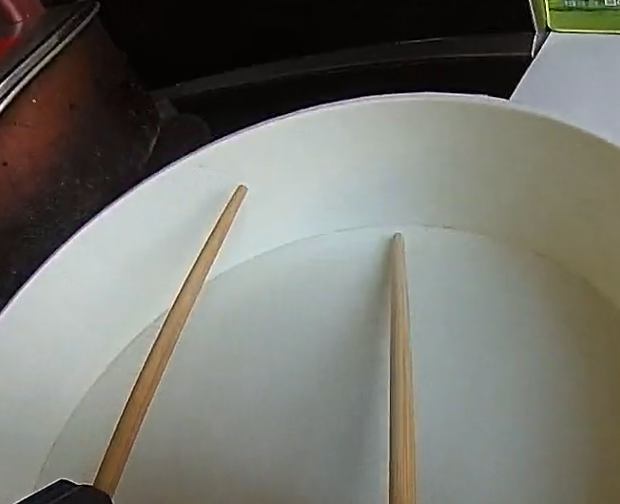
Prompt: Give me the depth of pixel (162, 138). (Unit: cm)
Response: 33.9 cm

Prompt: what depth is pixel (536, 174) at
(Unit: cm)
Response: 18.0 cm

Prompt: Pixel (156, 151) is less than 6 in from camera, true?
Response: no

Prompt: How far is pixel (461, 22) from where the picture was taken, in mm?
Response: 400 mm

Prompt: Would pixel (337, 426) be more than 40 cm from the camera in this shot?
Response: no

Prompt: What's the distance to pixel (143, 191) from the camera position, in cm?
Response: 24.8 cm

